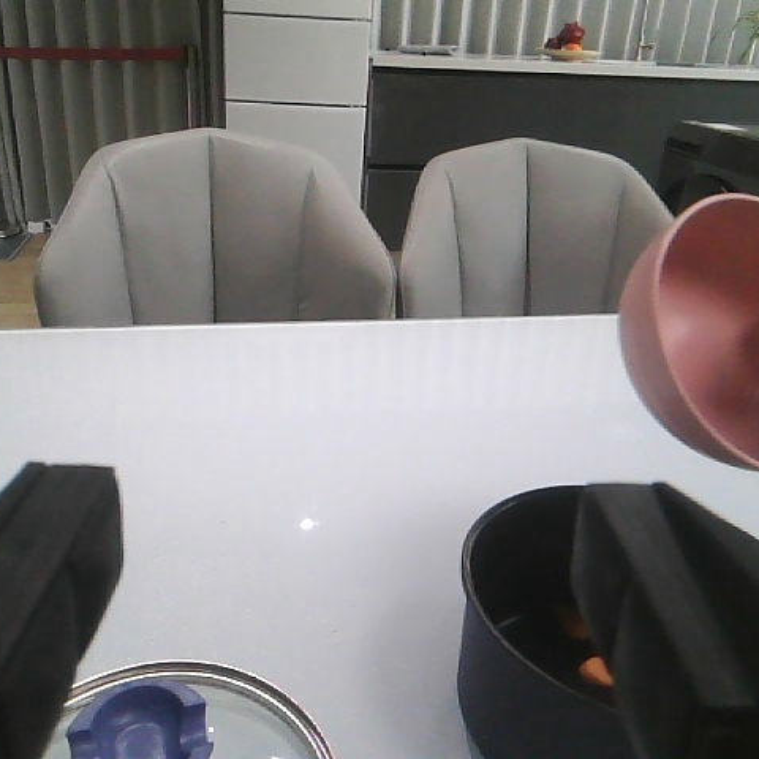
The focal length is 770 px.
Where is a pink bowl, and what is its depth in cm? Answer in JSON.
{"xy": [755, 383], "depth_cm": 39.8}
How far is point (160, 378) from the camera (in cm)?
74.9
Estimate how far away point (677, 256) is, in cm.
38.4
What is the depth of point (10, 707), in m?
0.069
